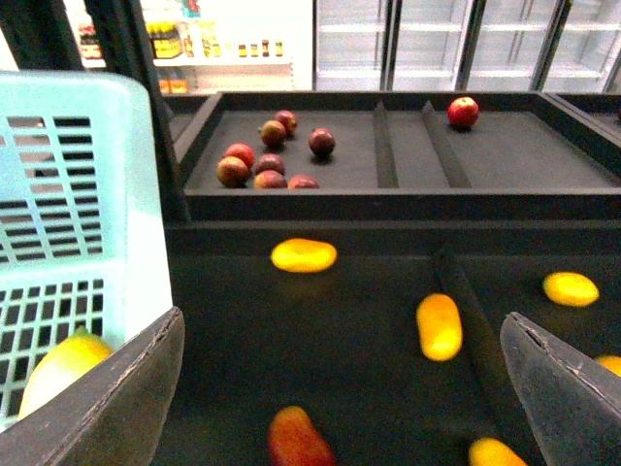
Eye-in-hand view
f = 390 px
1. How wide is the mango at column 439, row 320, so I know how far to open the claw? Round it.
I'd estimate 6 cm.
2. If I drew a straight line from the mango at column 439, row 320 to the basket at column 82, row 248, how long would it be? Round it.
Roughly 49 cm in a straight line.
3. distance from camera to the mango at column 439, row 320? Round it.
It's 59 cm away.
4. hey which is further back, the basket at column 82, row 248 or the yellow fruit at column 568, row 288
I think the yellow fruit.
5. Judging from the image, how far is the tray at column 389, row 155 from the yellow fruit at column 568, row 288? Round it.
About 55 cm, straight-line.
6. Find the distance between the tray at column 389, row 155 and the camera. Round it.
Depth: 105 cm.
